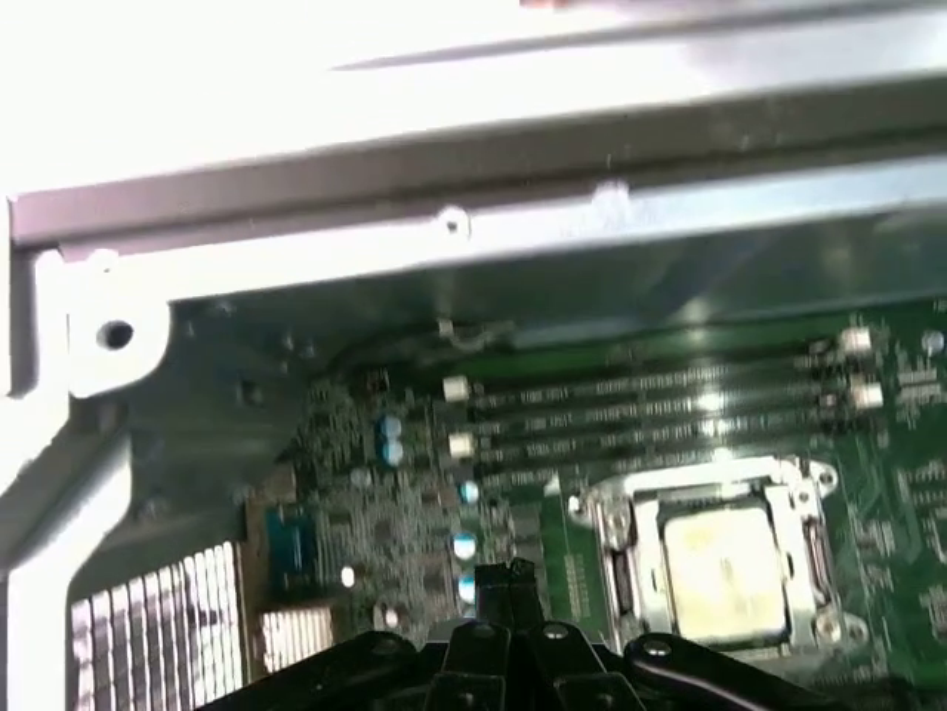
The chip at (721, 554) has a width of 4 cm.
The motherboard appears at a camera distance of 22 cm.
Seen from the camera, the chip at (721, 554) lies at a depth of 21 cm.
